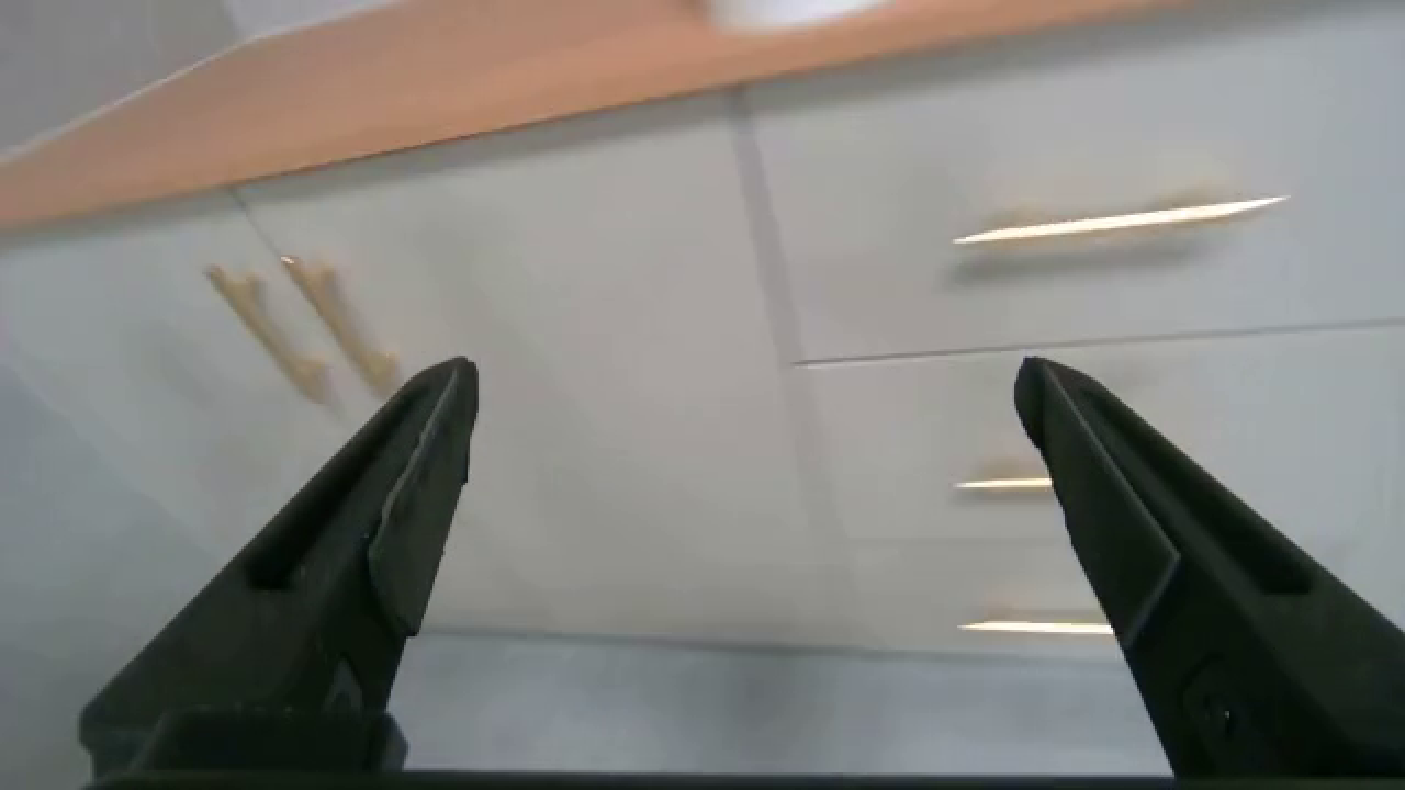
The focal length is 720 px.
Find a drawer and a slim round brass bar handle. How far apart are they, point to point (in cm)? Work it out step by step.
Drawer: at (1226, 106), depth ~ 38.4 cm
Slim round brass bar handle: at (242, 286), depth ~ 60.2 cm
Gap in the image plane ~ 67.3 cm
Depth gap = 60.2 - 38.4 = 21.8 cm
Total distance = sqrt(gap in the image plane**2 + depth gap**2) = sqrt(67.3**2 + 21.8**2) = 70.7 cm
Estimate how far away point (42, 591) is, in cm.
78.6
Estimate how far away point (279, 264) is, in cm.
59.3
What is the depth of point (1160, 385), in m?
0.511
